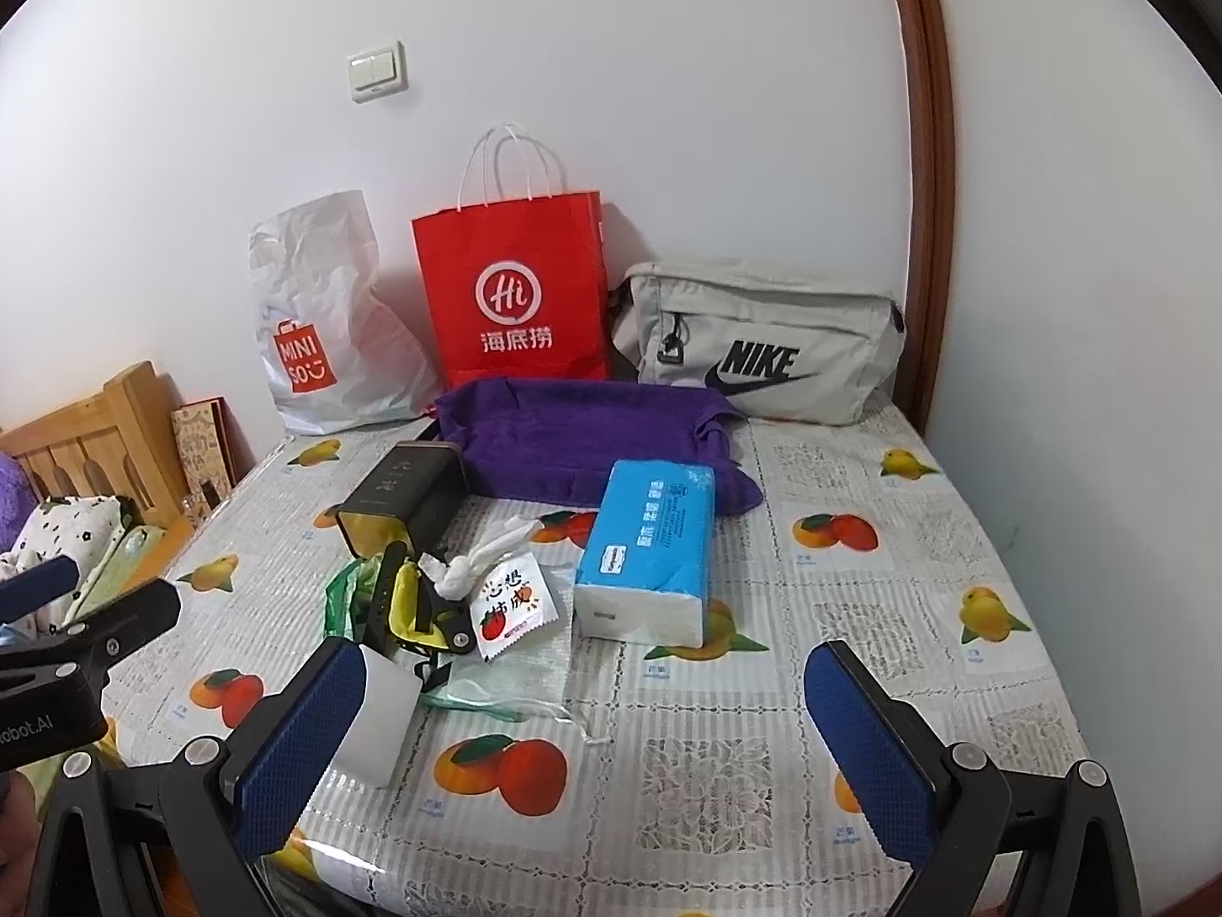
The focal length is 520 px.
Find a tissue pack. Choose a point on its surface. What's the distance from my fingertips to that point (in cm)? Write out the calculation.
Where the fingertips would meet: at (590, 635), depth ≈ 12.9 cm
Tissue pack: at (650, 552), depth ≈ 35.3 cm
Ahead = object depth - fingertip depth = 35.3 - 12.9 = 22.4 cm
Right of the fingertips ≈ 4.3 cm
Down from the fingertips ≈ 0.5 cm
Distance = sqrt(ahead^2 + right^2 + down^2) = sqrt(22.4^2 + 4.3^2 + 0.5^2) = 22.8 cm
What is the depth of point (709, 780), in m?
0.265
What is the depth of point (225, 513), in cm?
54.0
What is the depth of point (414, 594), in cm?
36.0
